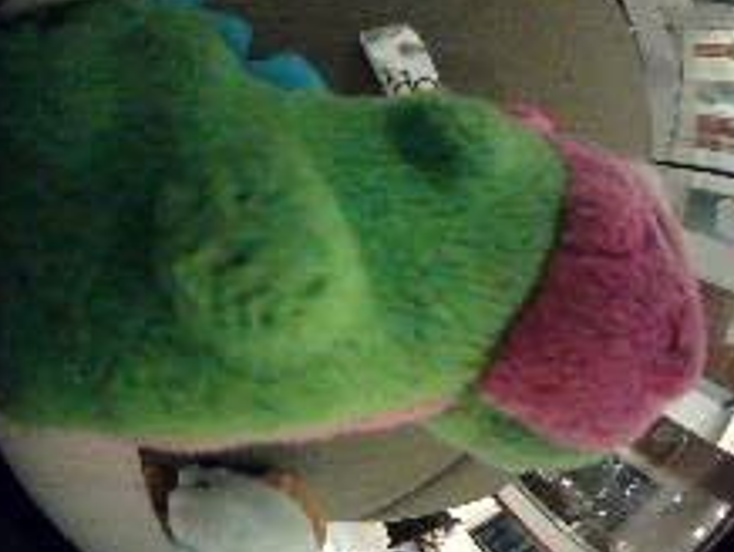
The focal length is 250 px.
- Work out which of the spot at (587,119) and the spot at (442,21) is closer to the camera.
= spot at (442,21)
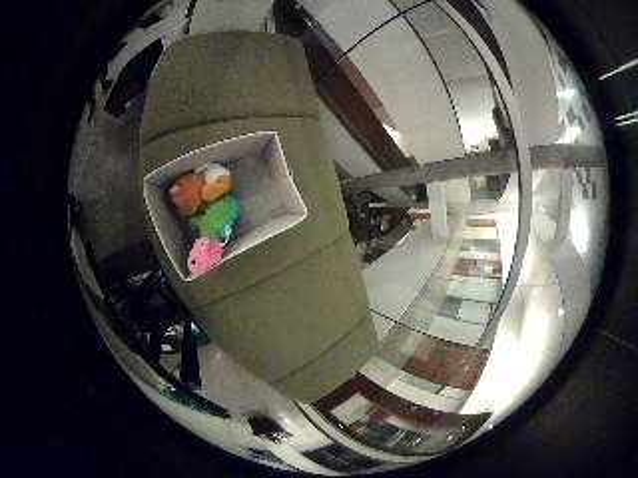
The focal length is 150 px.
- Work out which of the spot at (308,190) and the spot at (288,212) is closer to the camera.
= spot at (288,212)
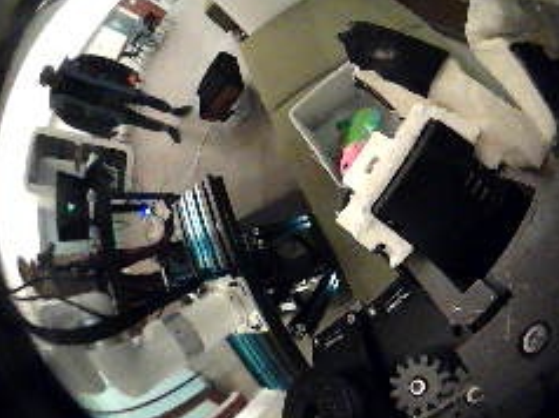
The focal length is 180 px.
- Work out which of the spot at (308,165) and the spot at (177,139) is closer to the camera.
= spot at (308,165)
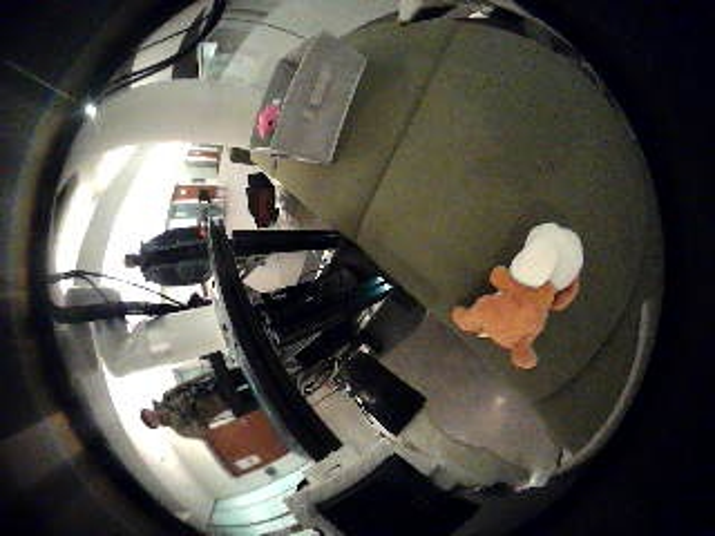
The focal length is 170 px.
- Work out which of the spot at (405,161) and the spot at (211,224) is closer to the camera.
= spot at (405,161)
